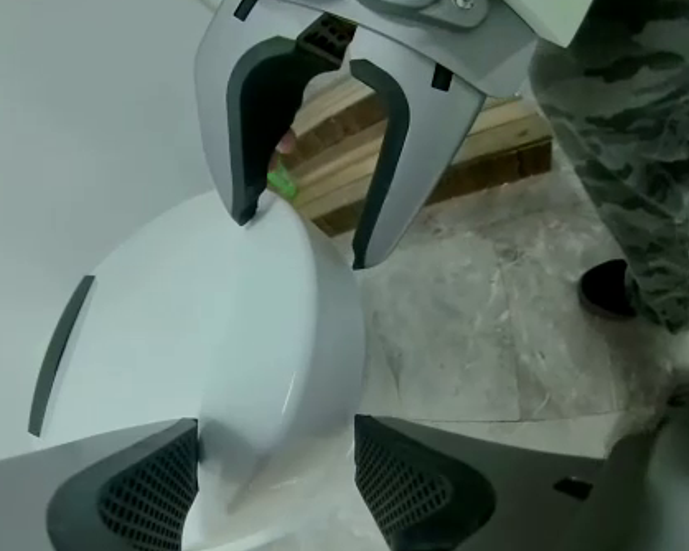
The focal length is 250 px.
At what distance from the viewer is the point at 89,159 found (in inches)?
18.09

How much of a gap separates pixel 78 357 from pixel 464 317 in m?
0.642

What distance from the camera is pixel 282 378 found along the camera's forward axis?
83 mm

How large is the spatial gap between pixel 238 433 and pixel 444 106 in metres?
0.137

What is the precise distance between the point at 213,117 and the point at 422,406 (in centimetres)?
54.3

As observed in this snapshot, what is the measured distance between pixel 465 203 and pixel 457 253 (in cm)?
14.5

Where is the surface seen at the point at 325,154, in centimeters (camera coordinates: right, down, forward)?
(-5.5, -44.8, 88.6)

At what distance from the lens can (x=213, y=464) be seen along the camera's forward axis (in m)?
0.072

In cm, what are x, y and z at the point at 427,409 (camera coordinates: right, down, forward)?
(17.4, 25.8, 46.0)

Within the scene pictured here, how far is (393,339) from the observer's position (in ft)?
1.853

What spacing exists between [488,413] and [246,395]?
1.607 feet

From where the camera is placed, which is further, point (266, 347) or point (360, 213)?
point (360, 213)

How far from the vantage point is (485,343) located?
47.0 centimetres

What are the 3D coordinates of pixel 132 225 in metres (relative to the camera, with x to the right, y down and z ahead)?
(-0.609, -0.165, 0.562)

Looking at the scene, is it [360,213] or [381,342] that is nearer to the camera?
[381,342]

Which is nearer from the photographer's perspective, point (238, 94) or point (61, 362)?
point (238, 94)

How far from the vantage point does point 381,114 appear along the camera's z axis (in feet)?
2.583

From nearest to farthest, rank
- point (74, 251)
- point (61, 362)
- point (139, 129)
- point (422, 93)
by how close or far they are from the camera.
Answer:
point (422, 93), point (61, 362), point (74, 251), point (139, 129)

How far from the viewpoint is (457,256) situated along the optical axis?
58.3 cm

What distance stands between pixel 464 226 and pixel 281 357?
2.053 feet

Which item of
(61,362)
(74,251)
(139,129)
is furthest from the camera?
(139,129)

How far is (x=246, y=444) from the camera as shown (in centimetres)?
7.4

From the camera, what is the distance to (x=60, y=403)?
14.3 centimetres
